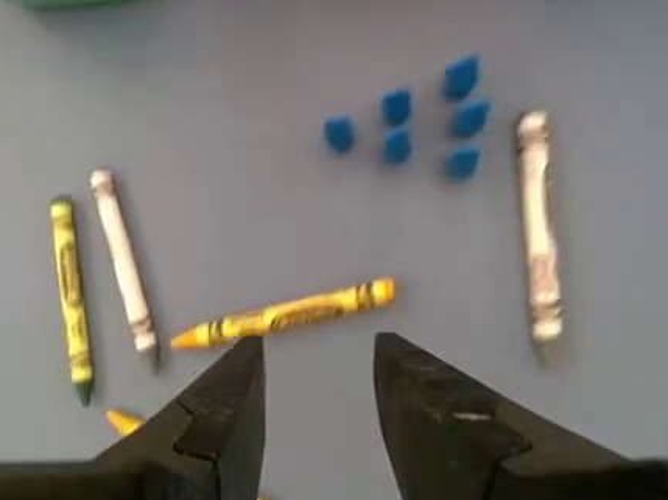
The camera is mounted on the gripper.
If the robot turns its camera a little to the right, does the white crayon seen at (x=537, y=226) move toward the middle of the view?
Yes.

If the loose yellow crayon seen at (x=287, y=316) and the white crayon seen at (x=537, y=226) traded places in a tray, with the loose yellow crayon seen at (x=287, y=316) moving to where the white crayon seen at (x=537, y=226) is, which way in the image would the loose yellow crayon seen at (x=287, y=316) move, right or left?
Right.

